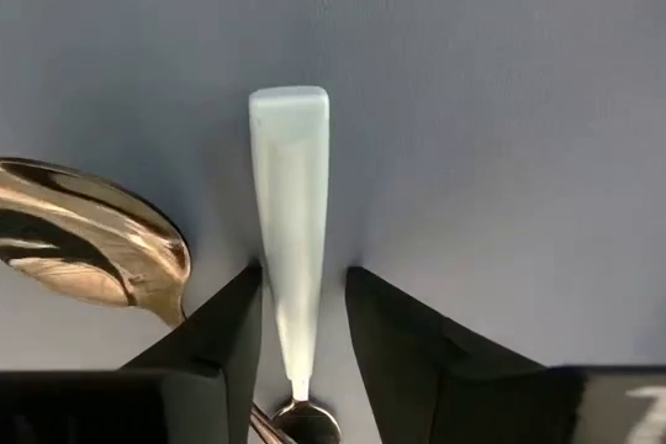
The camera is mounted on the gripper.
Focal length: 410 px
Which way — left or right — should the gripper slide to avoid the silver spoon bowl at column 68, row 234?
right
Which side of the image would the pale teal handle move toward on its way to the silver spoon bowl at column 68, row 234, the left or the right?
left
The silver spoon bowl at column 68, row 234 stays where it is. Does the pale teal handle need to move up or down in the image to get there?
up
